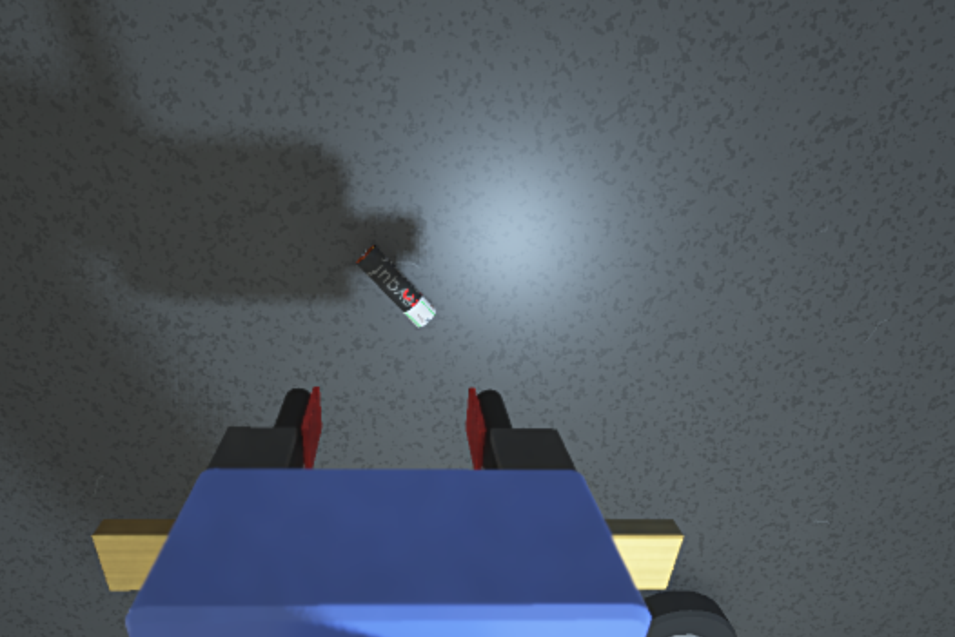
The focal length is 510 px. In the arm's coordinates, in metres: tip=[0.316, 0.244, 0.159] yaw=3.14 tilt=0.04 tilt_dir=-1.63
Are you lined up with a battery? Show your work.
Battery: pixel (396, 285)
Where the gripper would land: (395, 302)
Offset right in the image ≈ 0.001 m
Offset up in the image ≈ 0.010 m
Image right, in the arm's axes = (cos(yaw), sin(yaw)) = (cos(3.14), sin(3.14)) = (-1.000, 0.002)
Image up, in the arm's axes = (-sin(yaw), cos(yaw)) = (-0.002, -1.000)
Move = offset right · image right + offset up · image up = 0.001 · (-1.000, 0.002) + 0.010 · (-0.002, -1.000) = (-0.001, -0.010) m
Goal = tip + move = (0.316, 0.244) + (-0.001, -0.010) = (0.315, 0.234) m
Distance to move = √((-0.001)² + (-0.010)²) = 0.010 m
Lined up (within 0.02 m)? 0.010 < 0.02, so yes
